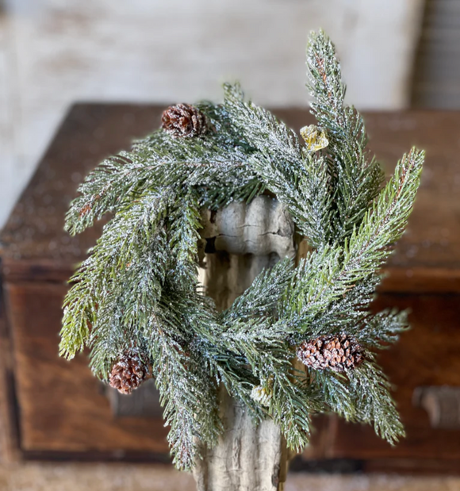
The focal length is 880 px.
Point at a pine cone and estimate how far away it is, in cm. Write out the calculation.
Position in the image: (331, 353)
Opposite edges: (297, 352), (363, 353)
Size in pixels = sqrt((363 - 297)^2 + (353 - 352)^2) = 66 px
Real size: about 3.8 cm
Distance from the camera = focal length * real size / size in pixels = 880 * 3.8 / 66 = 50.7 cm
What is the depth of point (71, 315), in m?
0.523
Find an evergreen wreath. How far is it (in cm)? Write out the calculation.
Position in the image: (279, 304)
Opposite edges: (174, 462), (333, 47)
Size in pixels = sqrt((333 - 174)^2 + (462 - 47)^2) = 444 px
Real size: about 26.8 cm
Distance from the camera = focal length * real size / size in pixels = 880 * 26.8 / 444 = 53.1 cm
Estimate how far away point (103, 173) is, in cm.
54.2
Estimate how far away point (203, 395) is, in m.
0.536
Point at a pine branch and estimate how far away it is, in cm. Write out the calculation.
Position in the image: (342, 137)
Opposite edges: (318, 32), (359, 223)
Size in pixels = sqrt((359 - 318)^2 + (223 - 32)^2) = 195 px
Real size: about 11.7 cm
Distance from the camera = focal length * real size / size in pixels = 880 * 11.7 / 195 = 52.8 cm
